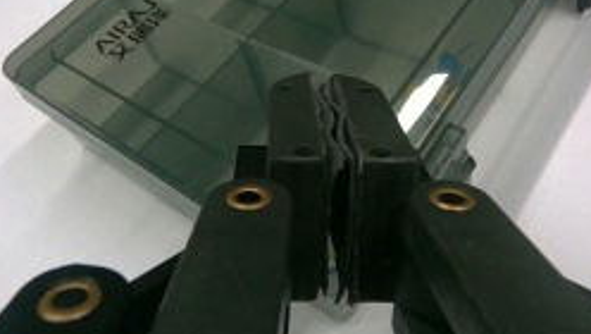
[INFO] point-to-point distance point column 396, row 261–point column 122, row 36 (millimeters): 125
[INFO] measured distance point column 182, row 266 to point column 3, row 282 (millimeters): 144
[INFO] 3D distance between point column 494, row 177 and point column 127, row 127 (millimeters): 113
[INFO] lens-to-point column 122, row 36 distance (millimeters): 170
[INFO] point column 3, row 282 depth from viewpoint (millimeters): 177
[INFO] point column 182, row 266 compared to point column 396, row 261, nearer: point column 182, row 266
